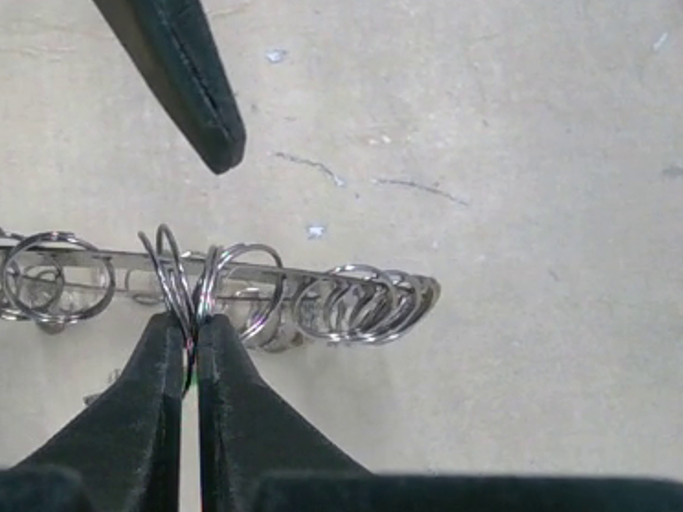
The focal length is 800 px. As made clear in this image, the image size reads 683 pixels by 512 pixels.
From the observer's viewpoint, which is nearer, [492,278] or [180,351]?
[180,351]

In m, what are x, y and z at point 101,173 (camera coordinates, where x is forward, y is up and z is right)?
(0.288, 0.031, -0.090)

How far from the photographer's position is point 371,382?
0.29 meters

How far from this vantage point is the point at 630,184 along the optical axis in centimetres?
31.9

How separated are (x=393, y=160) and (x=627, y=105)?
93mm

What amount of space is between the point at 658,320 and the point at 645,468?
5.3 cm

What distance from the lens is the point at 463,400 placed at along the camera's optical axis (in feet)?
0.96

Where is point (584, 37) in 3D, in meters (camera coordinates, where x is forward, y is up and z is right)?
(0.330, 0.085, 0.092)

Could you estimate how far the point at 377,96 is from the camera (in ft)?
1.02

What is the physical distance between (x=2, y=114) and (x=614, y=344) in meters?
0.24

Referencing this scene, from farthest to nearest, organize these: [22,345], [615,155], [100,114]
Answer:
[615,155]
[100,114]
[22,345]

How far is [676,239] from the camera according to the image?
1.042ft

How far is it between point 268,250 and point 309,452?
0.681 feet

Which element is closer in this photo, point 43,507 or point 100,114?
point 43,507

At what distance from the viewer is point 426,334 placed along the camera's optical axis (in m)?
0.30

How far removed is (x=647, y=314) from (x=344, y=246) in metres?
0.11

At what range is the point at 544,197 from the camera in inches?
12.33

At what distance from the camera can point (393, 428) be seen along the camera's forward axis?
287 millimetres

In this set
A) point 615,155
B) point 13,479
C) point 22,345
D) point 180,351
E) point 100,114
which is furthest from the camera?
point 615,155

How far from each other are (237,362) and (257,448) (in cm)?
3.2

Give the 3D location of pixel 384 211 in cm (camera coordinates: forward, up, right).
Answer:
(30.2, 1.6, 1.5)

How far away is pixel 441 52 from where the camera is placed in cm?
31.9

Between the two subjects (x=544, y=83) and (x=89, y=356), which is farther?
(x=544, y=83)
